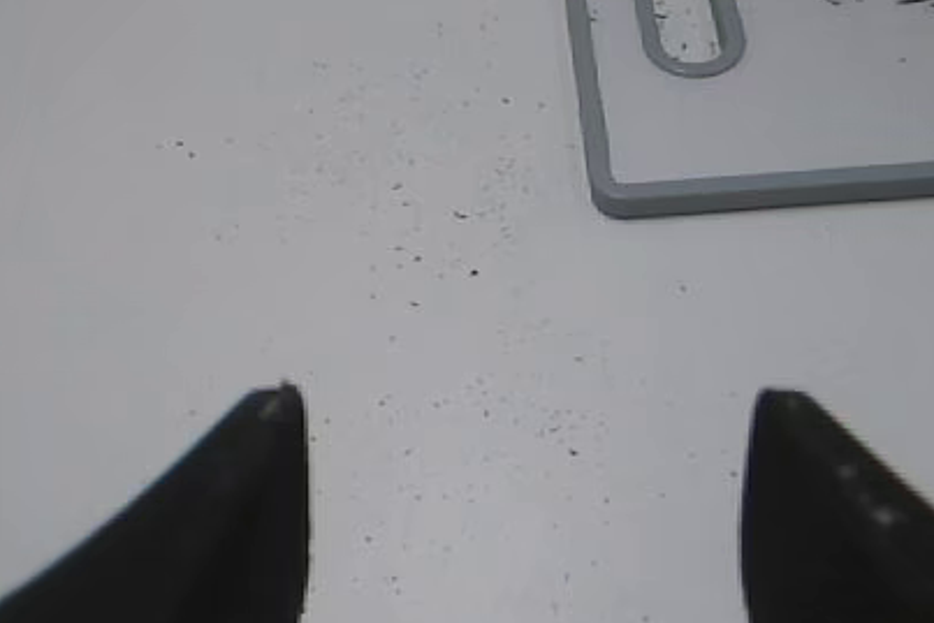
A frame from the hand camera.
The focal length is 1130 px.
Projected onto the approach axis, the distance from the fingertips to the board at column 872, row 149 comes to 0.288 meters.
With respect to the fingers, the board at column 872, row 149 is located on the right.
